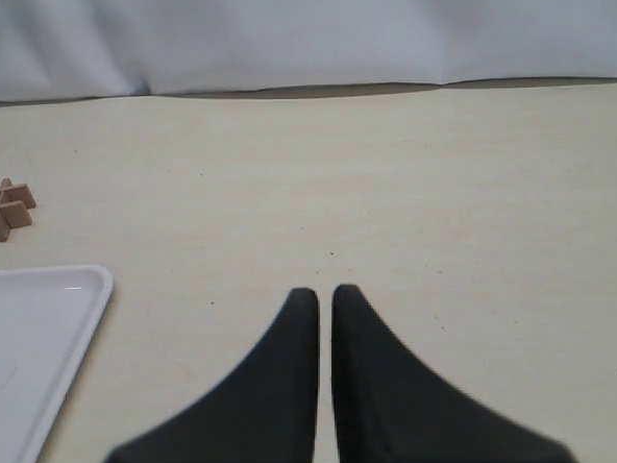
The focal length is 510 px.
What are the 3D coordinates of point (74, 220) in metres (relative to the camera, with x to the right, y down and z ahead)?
(-0.193, -0.009, 0.426)

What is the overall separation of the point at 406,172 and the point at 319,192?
0.080 meters

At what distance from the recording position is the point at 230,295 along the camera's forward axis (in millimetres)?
343

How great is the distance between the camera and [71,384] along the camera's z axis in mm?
296

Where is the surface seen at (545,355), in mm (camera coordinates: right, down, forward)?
(130, 67, 289)

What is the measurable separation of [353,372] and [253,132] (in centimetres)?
47.4

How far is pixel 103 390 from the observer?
292 mm

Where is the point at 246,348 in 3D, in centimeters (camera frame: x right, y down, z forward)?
(-3.7, 6.9, 30.8)

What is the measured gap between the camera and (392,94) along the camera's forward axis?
58.5cm

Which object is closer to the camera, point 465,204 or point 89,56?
point 465,204

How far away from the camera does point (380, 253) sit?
14.35 inches

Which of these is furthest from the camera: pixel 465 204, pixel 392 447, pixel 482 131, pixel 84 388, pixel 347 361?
pixel 482 131

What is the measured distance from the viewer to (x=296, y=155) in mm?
486

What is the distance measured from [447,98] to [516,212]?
8.61 inches

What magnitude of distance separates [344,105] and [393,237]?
24.1 centimetres

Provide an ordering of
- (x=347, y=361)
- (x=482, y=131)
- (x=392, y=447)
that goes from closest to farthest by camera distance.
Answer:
(x=392, y=447), (x=347, y=361), (x=482, y=131)

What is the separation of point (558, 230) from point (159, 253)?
290mm

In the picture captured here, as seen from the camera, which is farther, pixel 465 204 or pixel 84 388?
pixel 465 204

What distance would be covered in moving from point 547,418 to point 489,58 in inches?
16.07

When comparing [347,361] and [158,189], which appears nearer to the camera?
[347,361]

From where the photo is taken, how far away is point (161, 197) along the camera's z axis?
0.444m

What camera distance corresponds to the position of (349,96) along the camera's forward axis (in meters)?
0.591

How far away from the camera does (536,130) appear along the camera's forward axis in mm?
492
